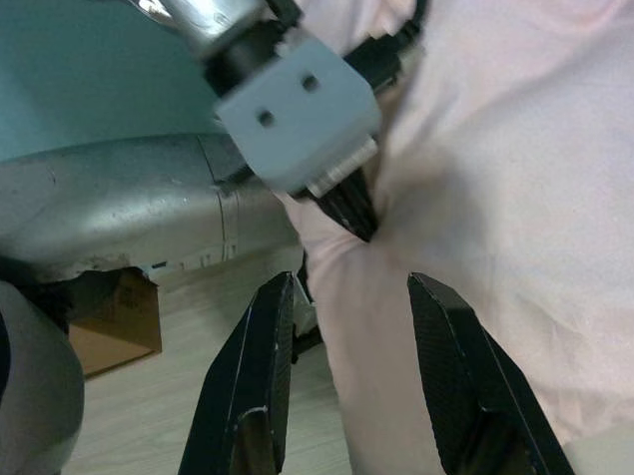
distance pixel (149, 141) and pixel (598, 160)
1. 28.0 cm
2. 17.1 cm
1. 28.0 cm
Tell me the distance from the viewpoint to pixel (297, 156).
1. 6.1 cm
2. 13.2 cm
2. 13.2 cm
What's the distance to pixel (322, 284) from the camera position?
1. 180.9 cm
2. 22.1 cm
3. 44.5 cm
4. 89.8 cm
2. 22.1 cm
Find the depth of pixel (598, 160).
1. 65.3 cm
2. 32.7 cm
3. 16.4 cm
3. 16.4 cm
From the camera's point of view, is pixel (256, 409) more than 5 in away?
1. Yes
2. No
2. No
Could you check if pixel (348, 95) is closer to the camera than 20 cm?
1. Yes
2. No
1. Yes
